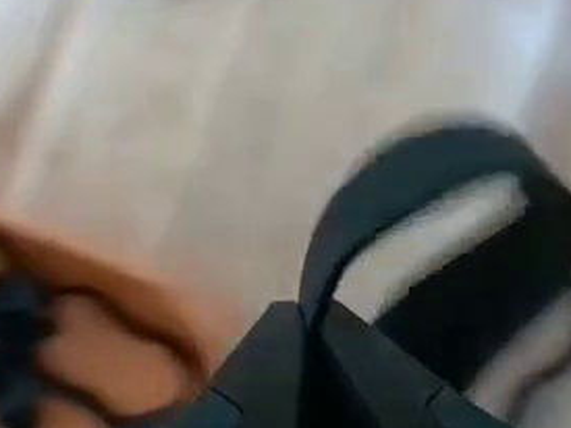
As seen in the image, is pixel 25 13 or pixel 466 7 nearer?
pixel 466 7

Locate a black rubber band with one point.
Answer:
[451,254]

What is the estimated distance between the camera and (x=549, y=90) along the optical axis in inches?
11.79

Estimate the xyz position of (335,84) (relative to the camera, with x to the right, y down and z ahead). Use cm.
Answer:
(2.2, -6.0, 31.3)

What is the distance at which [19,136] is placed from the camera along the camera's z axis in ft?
1.098

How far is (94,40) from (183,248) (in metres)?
0.115

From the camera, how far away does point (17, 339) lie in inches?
12.71

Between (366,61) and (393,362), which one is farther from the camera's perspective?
(366,61)

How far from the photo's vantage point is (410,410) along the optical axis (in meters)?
0.070

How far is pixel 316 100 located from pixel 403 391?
0.251 metres

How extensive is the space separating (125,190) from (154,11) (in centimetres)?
8.9

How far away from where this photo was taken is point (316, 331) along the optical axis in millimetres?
93

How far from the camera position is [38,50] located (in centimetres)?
33.7

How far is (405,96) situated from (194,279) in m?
0.129

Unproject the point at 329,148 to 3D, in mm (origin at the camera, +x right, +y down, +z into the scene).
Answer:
(19, -30, 312)

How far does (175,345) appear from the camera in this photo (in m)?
0.314

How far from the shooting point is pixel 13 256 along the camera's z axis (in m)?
0.327

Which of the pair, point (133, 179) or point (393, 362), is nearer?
point (393, 362)
